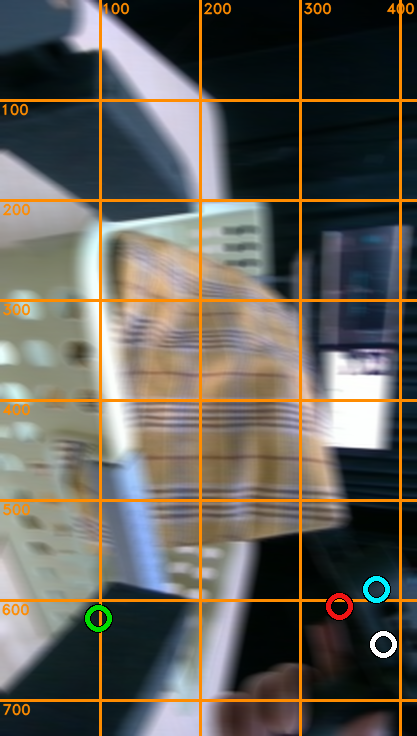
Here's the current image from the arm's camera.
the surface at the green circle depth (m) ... 0.075
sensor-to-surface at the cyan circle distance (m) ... 0.146
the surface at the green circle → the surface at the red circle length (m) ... 0.210
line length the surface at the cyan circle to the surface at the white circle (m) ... 0.022
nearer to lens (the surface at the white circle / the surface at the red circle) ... surface at the white circle
